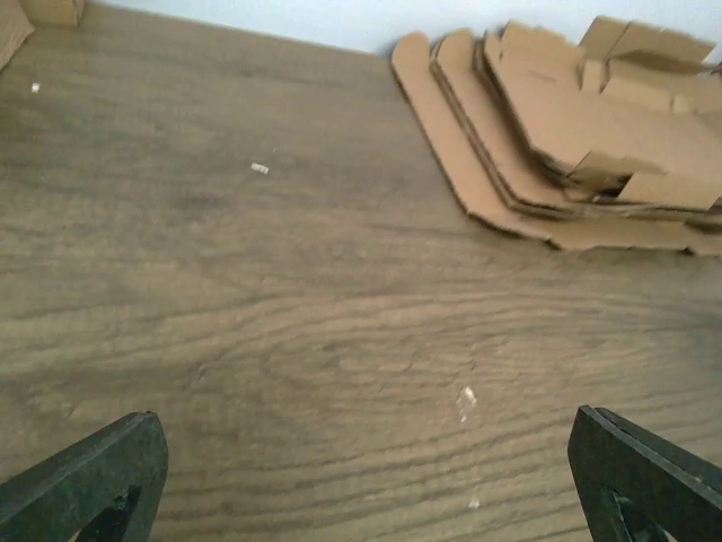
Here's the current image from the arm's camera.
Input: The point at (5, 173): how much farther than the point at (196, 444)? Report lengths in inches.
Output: Roughly 2.6 inches
